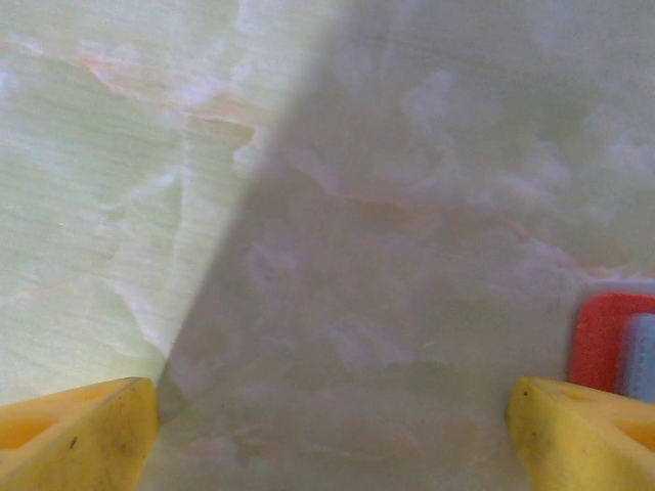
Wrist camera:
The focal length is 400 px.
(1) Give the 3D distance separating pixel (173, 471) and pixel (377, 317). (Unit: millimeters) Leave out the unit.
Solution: 60
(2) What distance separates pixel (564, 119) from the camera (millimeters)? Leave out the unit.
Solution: 93
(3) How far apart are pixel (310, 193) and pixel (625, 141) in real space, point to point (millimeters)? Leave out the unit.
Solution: 74
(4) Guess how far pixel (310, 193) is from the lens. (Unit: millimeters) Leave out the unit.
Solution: 93
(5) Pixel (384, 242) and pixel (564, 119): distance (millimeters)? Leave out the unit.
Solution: 51
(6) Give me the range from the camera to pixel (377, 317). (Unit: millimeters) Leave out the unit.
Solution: 93
